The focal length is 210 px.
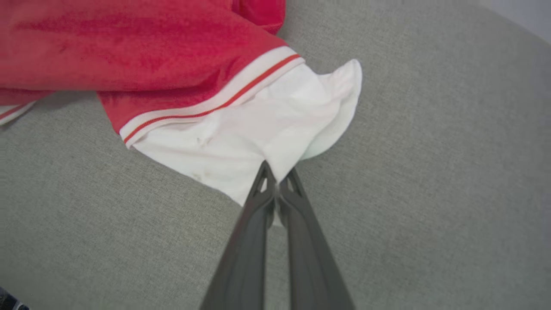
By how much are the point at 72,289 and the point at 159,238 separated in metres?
0.09

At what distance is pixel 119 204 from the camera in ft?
0.54

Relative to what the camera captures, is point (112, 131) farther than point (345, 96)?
Yes

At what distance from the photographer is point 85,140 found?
16.9cm

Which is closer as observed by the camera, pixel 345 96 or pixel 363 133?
pixel 345 96

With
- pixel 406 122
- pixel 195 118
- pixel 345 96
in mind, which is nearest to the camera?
pixel 345 96

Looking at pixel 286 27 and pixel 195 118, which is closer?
pixel 195 118

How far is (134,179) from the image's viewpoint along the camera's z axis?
165mm

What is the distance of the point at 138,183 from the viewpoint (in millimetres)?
165

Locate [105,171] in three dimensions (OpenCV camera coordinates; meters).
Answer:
(-0.136, 0.015, 0.166)

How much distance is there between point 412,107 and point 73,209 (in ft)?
0.98

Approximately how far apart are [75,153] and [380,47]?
284 millimetres

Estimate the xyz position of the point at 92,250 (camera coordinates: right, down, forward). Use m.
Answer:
(-0.145, 0.078, 0.161)

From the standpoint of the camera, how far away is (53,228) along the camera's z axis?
162 mm

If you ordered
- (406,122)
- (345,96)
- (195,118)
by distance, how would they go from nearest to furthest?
(345,96)
(195,118)
(406,122)

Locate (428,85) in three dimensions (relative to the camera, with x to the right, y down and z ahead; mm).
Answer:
(143, -63, 192)

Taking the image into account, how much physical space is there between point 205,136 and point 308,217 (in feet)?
0.34

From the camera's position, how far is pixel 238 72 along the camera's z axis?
0.15m

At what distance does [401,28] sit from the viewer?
0.20m

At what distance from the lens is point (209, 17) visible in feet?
0.48

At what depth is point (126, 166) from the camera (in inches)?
6.55

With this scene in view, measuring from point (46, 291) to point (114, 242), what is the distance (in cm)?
7.6

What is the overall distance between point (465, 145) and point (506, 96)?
82mm
